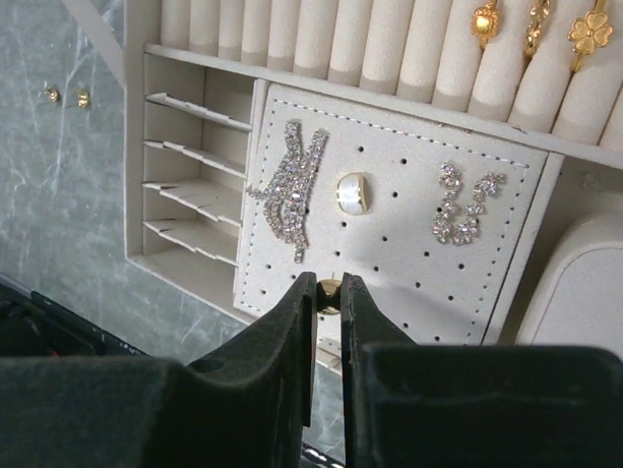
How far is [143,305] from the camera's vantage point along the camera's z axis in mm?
381

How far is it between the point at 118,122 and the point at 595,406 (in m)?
0.36

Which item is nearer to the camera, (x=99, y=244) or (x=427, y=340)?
(x=427, y=340)

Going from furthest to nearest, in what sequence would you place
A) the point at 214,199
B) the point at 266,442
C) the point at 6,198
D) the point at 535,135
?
the point at 6,198 > the point at 214,199 > the point at 535,135 > the point at 266,442

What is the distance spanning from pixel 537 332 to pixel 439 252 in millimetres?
39

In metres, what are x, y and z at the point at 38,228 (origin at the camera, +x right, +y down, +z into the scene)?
(-0.259, -0.005, 0.440)

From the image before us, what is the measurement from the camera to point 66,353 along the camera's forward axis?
45.0 cm

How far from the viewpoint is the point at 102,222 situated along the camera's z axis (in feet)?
1.25

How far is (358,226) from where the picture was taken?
0.16 meters

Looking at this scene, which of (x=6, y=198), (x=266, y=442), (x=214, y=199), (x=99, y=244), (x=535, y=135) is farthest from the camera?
(x=6, y=198)

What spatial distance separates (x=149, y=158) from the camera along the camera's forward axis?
0.696 feet

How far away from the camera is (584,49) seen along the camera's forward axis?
0.11m

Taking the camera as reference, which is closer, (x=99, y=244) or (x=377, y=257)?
(x=377, y=257)

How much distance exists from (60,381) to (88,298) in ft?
1.43

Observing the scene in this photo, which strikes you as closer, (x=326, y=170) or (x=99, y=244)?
(x=326, y=170)

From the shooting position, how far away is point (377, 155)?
15.1 cm

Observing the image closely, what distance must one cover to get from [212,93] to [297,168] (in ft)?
0.28

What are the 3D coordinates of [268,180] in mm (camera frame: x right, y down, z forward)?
(-16, -21, 175)

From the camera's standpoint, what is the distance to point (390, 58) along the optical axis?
14.6 centimetres

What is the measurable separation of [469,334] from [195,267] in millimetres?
132

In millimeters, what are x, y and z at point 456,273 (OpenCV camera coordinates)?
(49, 13, 145)

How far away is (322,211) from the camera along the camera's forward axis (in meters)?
0.17

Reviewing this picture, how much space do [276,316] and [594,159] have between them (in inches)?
3.75
